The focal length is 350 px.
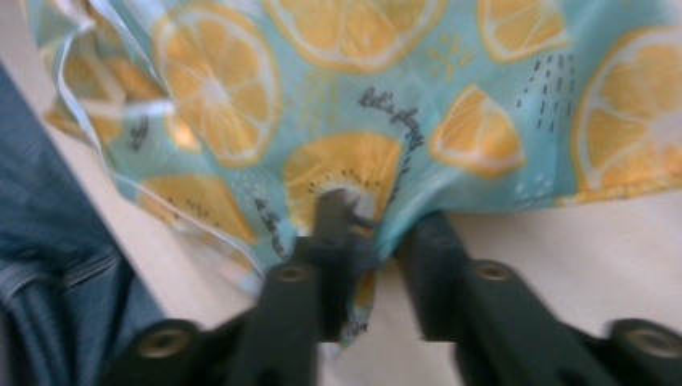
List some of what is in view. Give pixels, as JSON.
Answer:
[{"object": "printed fabric", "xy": [362, 161]}]

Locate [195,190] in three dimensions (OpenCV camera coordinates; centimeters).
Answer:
(-5.8, -0.1, 14.0)

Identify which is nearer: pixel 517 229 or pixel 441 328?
pixel 441 328

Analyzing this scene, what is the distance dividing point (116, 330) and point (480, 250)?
0.24 meters

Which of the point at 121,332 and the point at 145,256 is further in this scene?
the point at 121,332

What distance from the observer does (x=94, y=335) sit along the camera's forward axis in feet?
0.77

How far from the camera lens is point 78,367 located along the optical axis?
0.743 ft

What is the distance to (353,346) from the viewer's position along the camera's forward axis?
0.519 feet

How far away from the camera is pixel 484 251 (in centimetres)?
15.4

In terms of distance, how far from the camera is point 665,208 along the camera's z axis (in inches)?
5.61

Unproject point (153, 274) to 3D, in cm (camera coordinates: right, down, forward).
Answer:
(-9.6, 4.2, 18.0)

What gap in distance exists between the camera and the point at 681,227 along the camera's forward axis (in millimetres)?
140

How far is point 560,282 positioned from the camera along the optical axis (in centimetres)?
14.8

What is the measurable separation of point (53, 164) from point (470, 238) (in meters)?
0.29

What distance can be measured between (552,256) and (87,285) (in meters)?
0.30

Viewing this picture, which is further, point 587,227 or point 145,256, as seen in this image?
point 145,256

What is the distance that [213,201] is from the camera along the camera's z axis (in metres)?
0.14

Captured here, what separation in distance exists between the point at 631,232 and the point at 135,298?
295 mm
